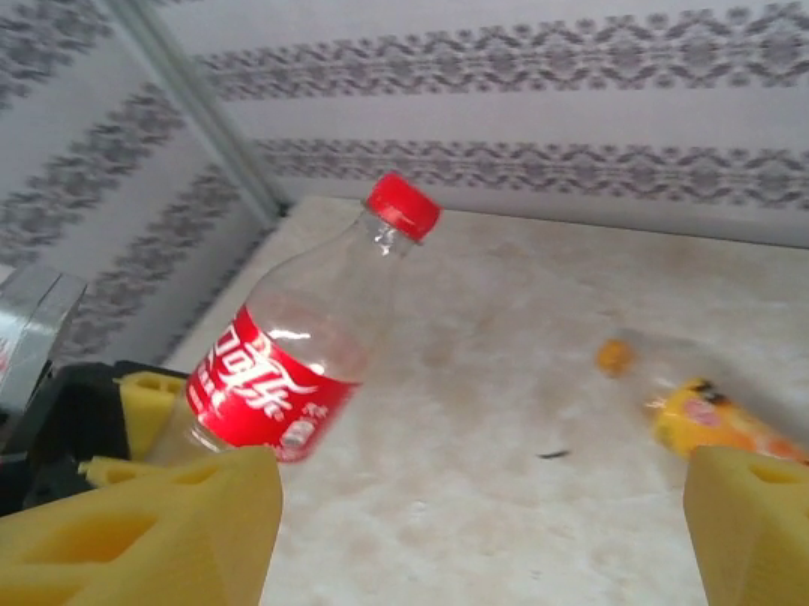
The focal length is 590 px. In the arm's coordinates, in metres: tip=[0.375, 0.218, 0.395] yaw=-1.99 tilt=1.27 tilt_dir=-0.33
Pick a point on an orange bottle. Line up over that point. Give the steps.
Orange bottle: at (716, 422)
Going straight down, the gripper lands: below the image
Error right in the image ≈ 0.076 m
Error up in the image ≈ 0.172 m
Image right, in the arm's axes = (cos(yaw), sin(yaw)) = (cos(-1.99), sin(-1.99)) = (-0.407, -0.913)
Image up, in the arm's axes = (-sin(yaw), cos(yaw)) = (0.913, -0.407)
Move = error right × image right + error up × image up = 0.076 × (-0.407, -0.913) + 0.172 × (0.913, -0.407) = (0.126, -0.139) m
Goal = tip + move = (0.375, 0.218) + (0.126, -0.139) = (0.501, 0.079) m
Length of the move = √(0.126² + (-0.139)²) = 0.188 m
Lined up to begin with (within 0.02 m)? 0.188 ≥ 0.02, so no
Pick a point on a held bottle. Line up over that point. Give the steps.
Held bottle: at (285, 369)
Going straight down, the gripper lands: below the image
Error right in the image ≈ -0.105 m
Error up in the image ≈ 0.096 m
Image right, in the arm's axes = (cos(yaw), sin(yaw)) = (cos(-1.99), sin(-1.99)) = (-0.407, -0.913)
Image up, in the arm's axes = (-sin(yaw), cos(yaw)) = (0.913, -0.407)
Move = error right × image right + error up × image up = -0.105 × (-0.407, -0.913) + 0.096 × (0.913, -0.407) = (0.130, 0.057) m
Goal = tip + move = (0.375, 0.218) + (0.130, 0.057) = (0.505, 0.275) m
Length of the move = √(0.130² + 0.057²) = 0.142 m
Lined up to begin with (within 0.02 m)? 0.142 ≥ 0.02, so no
